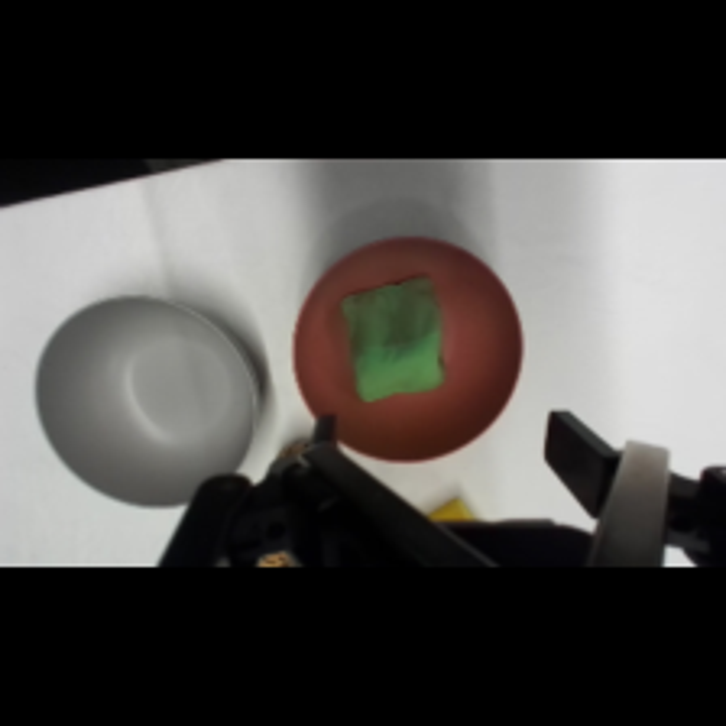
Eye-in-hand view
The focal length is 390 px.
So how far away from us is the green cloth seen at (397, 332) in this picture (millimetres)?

319 millimetres

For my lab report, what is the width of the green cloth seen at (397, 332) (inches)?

2.9 inches

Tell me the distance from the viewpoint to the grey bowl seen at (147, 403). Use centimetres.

36.1 centimetres

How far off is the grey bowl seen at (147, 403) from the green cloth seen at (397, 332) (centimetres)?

23.9 centimetres

